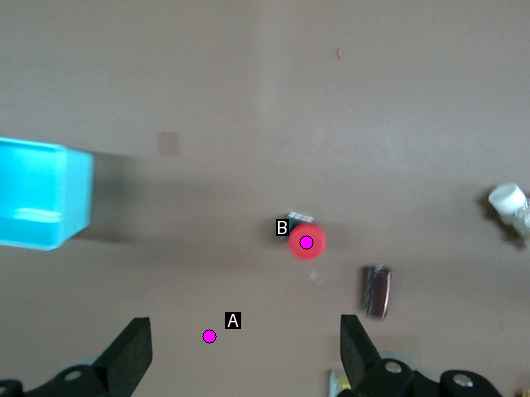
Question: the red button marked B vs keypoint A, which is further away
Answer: keypoint A

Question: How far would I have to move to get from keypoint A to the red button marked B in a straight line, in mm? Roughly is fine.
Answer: ~200 mm

